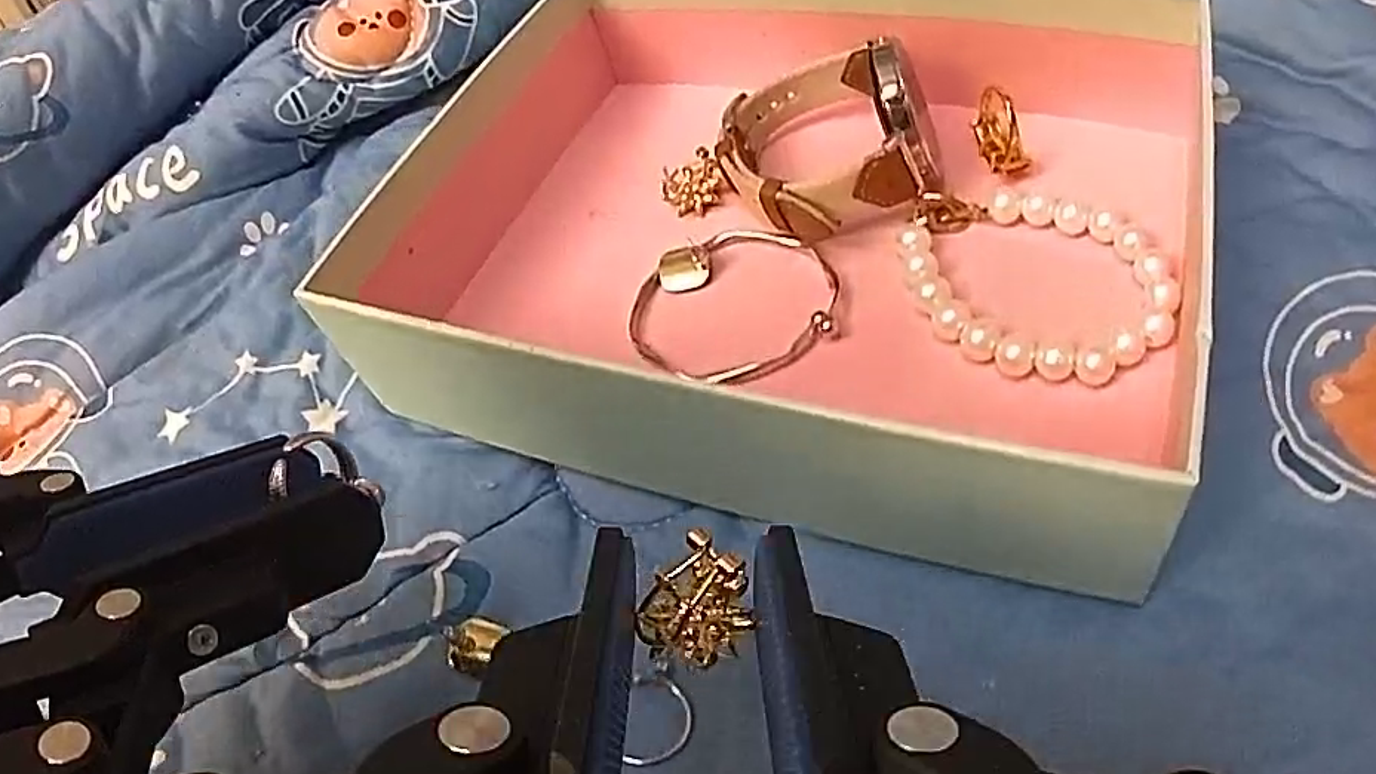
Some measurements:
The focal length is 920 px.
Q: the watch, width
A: I'd put it at 0.055 metres.
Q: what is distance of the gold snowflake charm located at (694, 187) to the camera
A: It's roughly 0.263 metres from the lens.
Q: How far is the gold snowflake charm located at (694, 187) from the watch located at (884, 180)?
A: Looks like 0.059 metres.
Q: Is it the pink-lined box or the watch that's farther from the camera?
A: My answer is the pink-lined box.
